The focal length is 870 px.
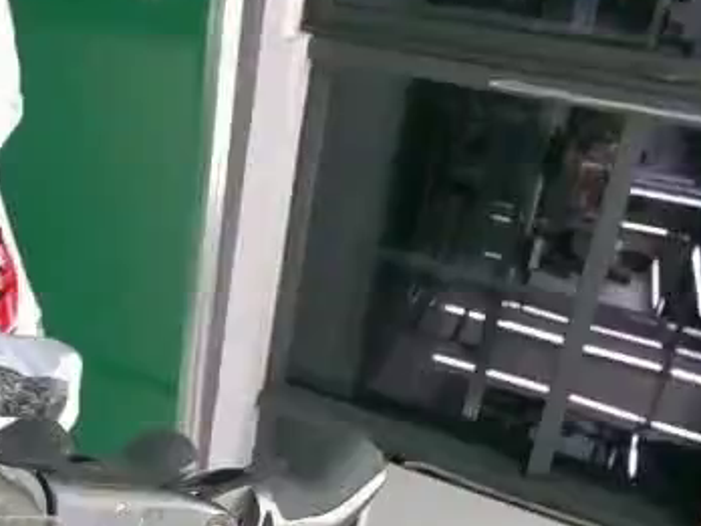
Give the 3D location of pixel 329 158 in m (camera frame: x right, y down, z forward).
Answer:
(-0.076, -0.331, 2.789)

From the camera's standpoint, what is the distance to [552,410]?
9.259 ft

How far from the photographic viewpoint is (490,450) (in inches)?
114.47

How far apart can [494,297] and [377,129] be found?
0.622m

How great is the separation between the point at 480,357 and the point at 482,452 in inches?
11.83

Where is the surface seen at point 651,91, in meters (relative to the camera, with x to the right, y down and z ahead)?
(0.752, -0.444, 2.429)

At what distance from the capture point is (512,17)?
2.533m

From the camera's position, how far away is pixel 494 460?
2.887m

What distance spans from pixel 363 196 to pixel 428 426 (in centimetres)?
78.0

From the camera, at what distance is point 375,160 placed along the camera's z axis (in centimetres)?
276.5

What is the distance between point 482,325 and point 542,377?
0.765ft

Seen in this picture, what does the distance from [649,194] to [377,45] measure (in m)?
0.857

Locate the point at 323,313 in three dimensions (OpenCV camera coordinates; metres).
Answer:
(-0.101, 0.165, 2.924)

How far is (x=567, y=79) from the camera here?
2.481 m

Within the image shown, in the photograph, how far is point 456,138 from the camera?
2704 mm

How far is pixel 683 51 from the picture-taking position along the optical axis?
2.474 m

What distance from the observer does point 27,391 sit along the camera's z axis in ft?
1.249

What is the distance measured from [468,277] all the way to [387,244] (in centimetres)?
26.0
